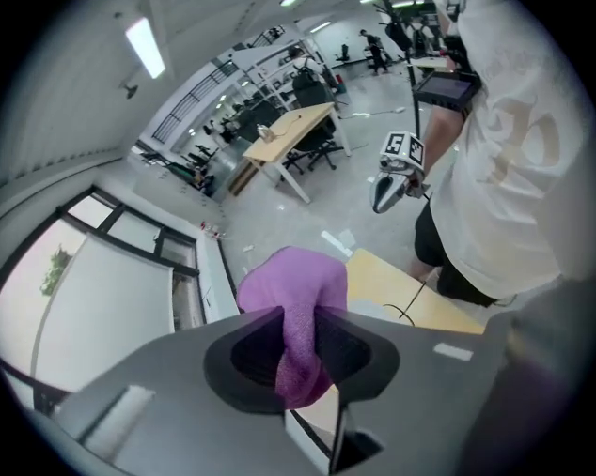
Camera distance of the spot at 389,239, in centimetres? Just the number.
111.7
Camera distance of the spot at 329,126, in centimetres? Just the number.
137.7
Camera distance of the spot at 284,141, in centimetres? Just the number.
125.3
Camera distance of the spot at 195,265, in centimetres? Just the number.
199.7
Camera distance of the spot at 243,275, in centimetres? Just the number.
193.3
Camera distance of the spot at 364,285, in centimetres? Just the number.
46.9
